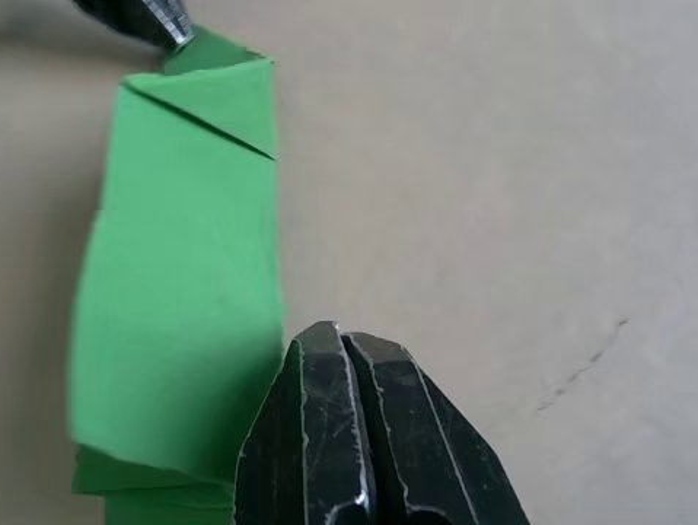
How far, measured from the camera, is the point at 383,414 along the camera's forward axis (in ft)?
0.222

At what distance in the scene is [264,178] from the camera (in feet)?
0.401

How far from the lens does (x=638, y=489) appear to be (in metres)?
0.108

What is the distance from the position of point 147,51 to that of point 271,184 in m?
0.081

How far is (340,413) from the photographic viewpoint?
0.067 metres

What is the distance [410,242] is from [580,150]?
55 mm

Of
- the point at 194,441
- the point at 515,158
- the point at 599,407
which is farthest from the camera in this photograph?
the point at 515,158

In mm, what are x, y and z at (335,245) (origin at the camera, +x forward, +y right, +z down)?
(134, -3, -4)

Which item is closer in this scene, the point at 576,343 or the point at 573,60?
the point at 576,343

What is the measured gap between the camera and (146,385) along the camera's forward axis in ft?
0.269

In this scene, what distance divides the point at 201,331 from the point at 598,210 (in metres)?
0.101

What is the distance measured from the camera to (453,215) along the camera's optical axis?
0.457ft

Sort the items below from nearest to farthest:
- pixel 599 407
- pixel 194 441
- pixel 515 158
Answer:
1. pixel 194 441
2. pixel 599 407
3. pixel 515 158

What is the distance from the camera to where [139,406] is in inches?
3.13

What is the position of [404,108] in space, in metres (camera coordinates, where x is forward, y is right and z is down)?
(0.157, 0.015, -0.042)

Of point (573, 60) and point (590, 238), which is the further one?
point (573, 60)

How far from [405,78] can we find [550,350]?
0.086 metres

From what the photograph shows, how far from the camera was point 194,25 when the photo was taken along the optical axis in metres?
0.173

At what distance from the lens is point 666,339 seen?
12.6cm

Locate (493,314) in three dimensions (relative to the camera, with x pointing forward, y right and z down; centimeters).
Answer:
(12.6, 3.1, 1.1)

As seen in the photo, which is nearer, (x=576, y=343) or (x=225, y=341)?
(x=225, y=341)

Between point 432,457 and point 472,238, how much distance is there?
8.0 cm

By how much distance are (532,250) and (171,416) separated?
90 millimetres
